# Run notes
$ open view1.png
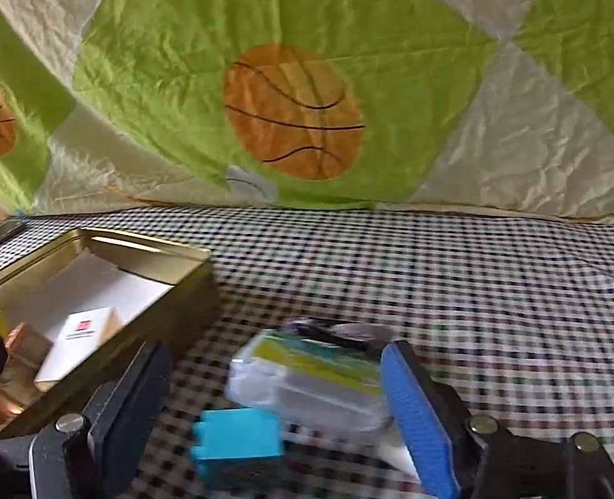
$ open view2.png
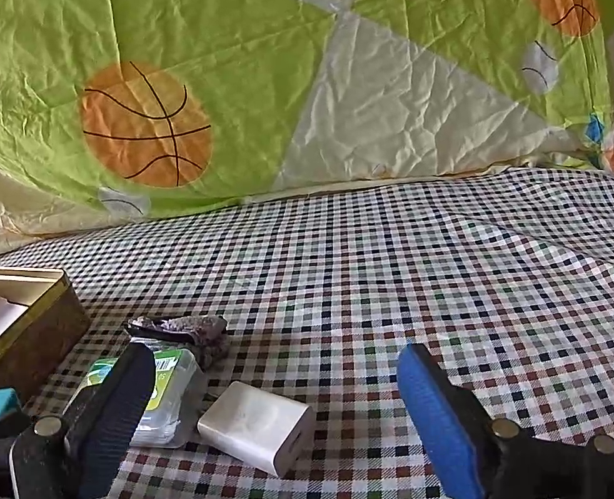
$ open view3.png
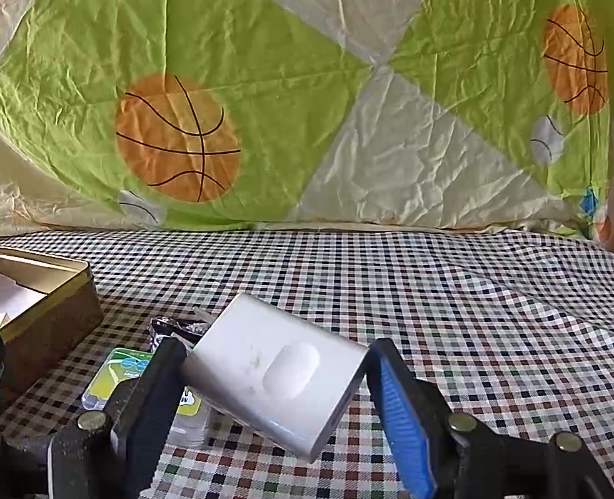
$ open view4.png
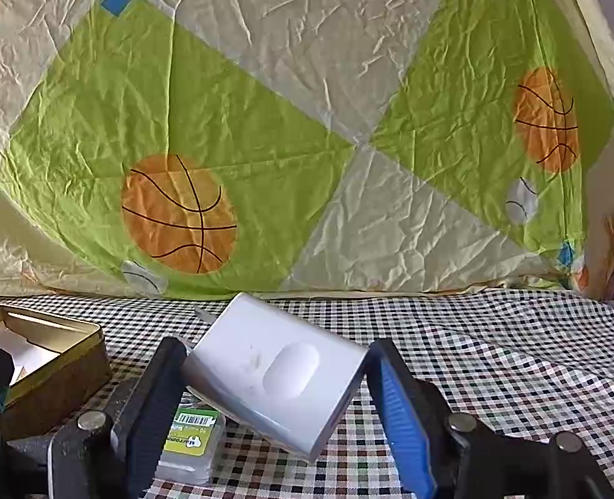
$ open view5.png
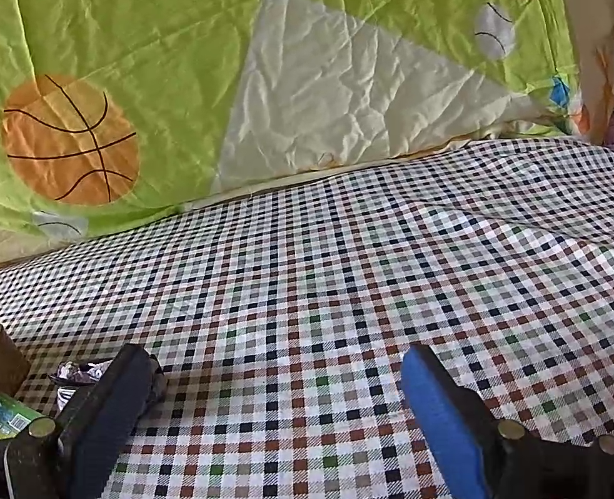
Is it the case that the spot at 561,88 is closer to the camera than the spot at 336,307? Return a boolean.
False
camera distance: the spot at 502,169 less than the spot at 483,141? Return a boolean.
True
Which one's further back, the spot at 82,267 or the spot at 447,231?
The spot at 82,267
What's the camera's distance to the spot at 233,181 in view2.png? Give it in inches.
Around 16.9 inches
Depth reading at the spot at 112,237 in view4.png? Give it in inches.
Around 18.5 inches
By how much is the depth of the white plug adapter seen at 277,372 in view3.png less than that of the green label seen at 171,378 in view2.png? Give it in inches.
2.8 inches
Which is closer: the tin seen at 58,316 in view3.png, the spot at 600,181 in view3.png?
The tin seen at 58,316 in view3.png
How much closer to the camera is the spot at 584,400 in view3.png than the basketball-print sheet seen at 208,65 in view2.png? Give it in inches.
6.2 inches
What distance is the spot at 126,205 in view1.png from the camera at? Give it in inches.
Around 20.4 inches
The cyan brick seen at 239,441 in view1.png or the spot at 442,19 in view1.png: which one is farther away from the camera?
The spot at 442,19 in view1.png
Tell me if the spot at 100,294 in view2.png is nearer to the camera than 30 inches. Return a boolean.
True
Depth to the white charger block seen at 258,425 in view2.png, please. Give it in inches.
Around 6.5 inches
